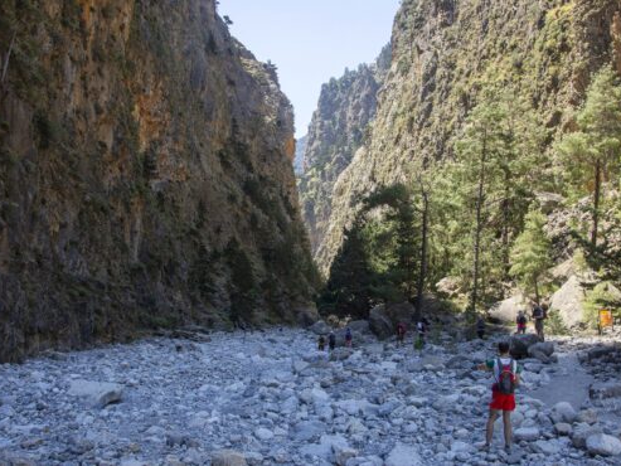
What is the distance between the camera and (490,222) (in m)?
41.2

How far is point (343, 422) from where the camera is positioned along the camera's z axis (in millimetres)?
10121

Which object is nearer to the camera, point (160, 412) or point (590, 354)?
point (160, 412)

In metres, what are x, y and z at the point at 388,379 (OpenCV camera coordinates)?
(2.01, 3.77, 14.18)

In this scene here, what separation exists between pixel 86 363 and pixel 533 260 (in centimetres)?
2413

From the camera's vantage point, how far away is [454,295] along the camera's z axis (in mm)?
40072

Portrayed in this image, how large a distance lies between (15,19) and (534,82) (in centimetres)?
5078

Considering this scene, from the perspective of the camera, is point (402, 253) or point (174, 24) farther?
point (174, 24)

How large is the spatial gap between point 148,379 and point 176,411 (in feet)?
11.3

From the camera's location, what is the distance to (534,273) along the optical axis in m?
31.2

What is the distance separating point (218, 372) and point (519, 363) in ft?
28.6

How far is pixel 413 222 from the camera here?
3460 cm

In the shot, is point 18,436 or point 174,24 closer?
point 18,436

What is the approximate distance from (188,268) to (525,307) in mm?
19835

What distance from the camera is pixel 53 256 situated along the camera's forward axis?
63.9ft

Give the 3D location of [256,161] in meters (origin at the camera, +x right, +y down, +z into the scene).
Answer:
(-5.60, -7.38, 57.65)

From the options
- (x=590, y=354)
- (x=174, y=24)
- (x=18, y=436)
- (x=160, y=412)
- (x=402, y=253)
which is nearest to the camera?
(x=18, y=436)

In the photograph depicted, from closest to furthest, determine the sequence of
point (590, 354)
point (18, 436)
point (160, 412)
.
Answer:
point (18, 436)
point (160, 412)
point (590, 354)

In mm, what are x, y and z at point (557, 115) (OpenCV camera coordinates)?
(22939, -10939, 50962)

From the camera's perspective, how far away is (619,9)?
159 feet

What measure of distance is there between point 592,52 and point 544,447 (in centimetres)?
5090

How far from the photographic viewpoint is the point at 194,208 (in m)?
38.8

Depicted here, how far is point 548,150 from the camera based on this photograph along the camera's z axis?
162 ft
